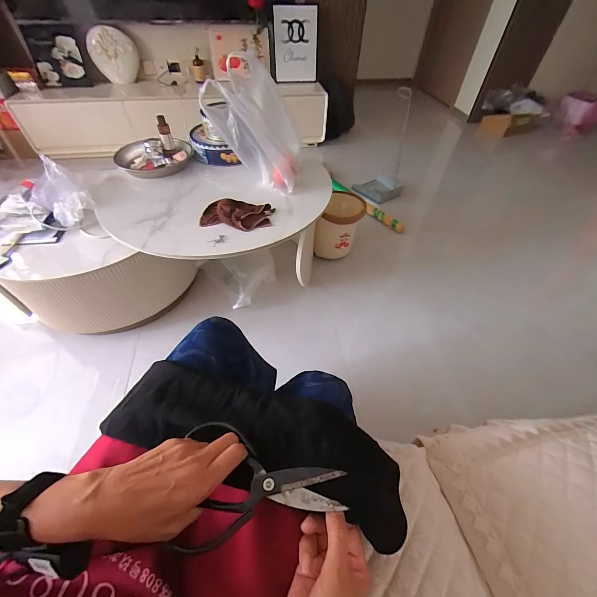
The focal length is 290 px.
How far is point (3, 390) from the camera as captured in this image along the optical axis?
1526mm

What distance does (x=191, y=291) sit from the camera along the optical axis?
4.199ft

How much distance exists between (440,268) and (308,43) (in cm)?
177.0

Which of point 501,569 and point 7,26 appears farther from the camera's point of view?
point 7,26

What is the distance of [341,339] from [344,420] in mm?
745

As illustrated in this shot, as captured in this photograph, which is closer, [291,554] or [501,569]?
[291,554]

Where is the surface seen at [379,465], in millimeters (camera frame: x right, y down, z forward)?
(110, 229, 392)

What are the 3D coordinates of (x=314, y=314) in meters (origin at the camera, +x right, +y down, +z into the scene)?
(0.064, 0.064, 1.179)

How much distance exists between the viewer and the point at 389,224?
1615 millimetres

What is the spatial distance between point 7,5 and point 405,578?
9.303 feet

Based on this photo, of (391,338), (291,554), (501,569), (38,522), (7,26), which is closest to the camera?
(38,522)

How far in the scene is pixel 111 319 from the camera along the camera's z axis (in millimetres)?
1017

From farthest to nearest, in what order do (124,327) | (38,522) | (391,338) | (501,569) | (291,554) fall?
(391,338) → (124,327) → (501,569) → (291,554) → (38,522)

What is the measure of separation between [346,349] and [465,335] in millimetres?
549

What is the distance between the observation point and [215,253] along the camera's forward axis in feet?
2.49

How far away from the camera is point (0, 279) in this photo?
2.701 ft

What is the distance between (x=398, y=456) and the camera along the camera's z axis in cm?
48.3

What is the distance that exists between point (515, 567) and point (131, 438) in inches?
21.26

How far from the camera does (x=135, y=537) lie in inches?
10.65

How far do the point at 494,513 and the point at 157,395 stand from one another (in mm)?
521

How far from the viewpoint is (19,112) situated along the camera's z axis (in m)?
1.72

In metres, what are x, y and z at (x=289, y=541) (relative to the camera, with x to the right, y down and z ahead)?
(-0.010, 0.283, 0.333)

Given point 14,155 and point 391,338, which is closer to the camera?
point 391,338
